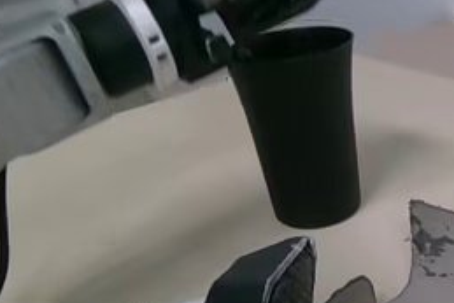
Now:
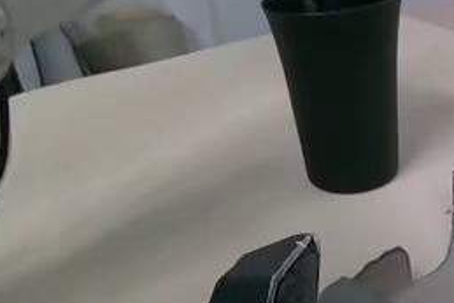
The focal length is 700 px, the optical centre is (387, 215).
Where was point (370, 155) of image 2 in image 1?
[333, 190]
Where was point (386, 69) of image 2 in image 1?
[343, 110]
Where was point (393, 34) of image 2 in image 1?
[347, 77]
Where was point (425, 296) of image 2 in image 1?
out of view
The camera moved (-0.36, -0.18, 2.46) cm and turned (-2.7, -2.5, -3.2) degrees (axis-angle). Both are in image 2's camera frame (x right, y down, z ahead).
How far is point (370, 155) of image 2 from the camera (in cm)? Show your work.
Match in image 1: (333, 190)
Lens distortion: small
Without the rotation = (333, 190) rotated by (2.7, 2.5, 3.2) degrees = (366, 155)
Shift in x = 366 − 370 = -4 px, too small to triangulate
Depth by eye ≈ 42.8 cm
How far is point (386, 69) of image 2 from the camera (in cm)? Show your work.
Match in image 1: (343, 110)
Lens distortion: small
Without the rotation = (343, 110) rotated by (2.7, 2.5, 3.2) degrees = (380, 75)
Shift in x = 380 − 386 = -6 px, too small to triangulate
Depth by eye ≈ 41.2 cm
